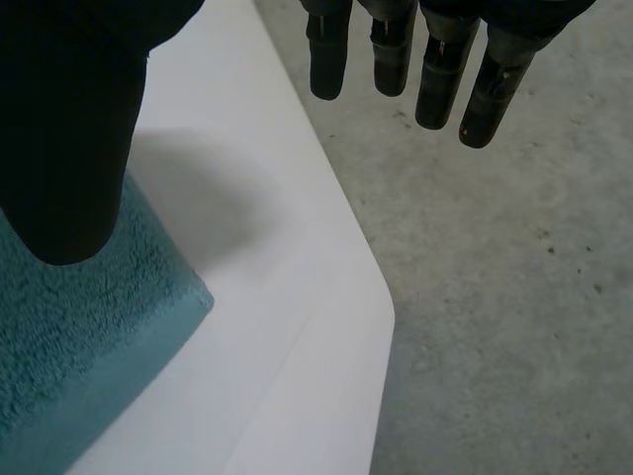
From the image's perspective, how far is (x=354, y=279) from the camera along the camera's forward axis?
16.89 inches

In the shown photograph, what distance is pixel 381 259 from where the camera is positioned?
1.784ft

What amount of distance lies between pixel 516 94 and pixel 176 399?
1.505 ft

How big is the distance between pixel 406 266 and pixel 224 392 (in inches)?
15.29

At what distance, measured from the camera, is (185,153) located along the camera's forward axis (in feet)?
0.769

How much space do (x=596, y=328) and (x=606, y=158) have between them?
214 millimetres

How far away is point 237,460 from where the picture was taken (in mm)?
183

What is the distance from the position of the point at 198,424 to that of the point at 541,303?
0.479 meters

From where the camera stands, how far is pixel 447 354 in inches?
21.99

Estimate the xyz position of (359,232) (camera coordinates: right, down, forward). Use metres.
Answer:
(0.063, -0.003, 0.525)

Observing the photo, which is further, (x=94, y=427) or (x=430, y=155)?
(x=430, y=155)

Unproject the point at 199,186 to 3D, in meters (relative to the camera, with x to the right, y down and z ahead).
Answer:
(-0.068, -0.029, 0.234)

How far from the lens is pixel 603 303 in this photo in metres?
0.479

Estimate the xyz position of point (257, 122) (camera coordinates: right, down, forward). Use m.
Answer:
(-0.051, -0.103, 0.357)

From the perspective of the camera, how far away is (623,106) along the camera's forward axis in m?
0.414

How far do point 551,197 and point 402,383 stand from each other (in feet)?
1.107

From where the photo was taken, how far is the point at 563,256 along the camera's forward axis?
0.476m

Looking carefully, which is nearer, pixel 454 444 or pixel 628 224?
pixel 628 224

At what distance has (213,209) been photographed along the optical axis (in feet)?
0.780

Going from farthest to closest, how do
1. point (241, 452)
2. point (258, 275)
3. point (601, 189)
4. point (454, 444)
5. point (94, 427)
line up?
1. point (454, 444)
2. point (601, 189)
3. point (258, 275)
4. point (241, 452)
5. point (94, 427)

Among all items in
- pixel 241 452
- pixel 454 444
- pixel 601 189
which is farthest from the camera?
pixel 454 444

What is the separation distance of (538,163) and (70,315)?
485 mm

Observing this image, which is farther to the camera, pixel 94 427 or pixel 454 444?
pixel 454 444
